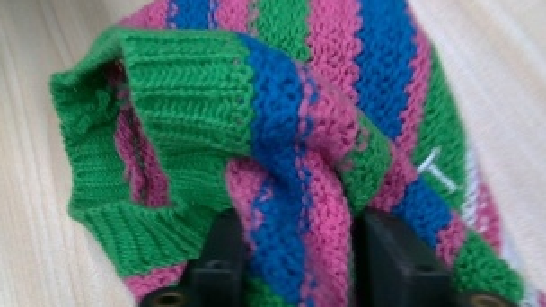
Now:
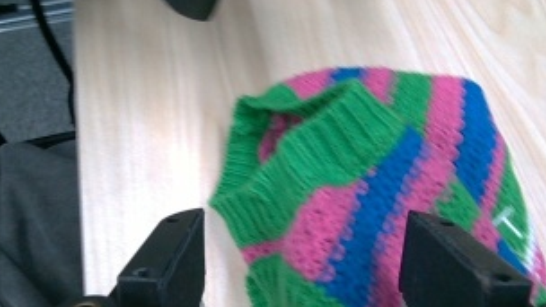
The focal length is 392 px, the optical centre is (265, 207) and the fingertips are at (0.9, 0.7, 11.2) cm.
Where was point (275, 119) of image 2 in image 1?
[121, 93]
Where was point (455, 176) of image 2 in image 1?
[359, 110]
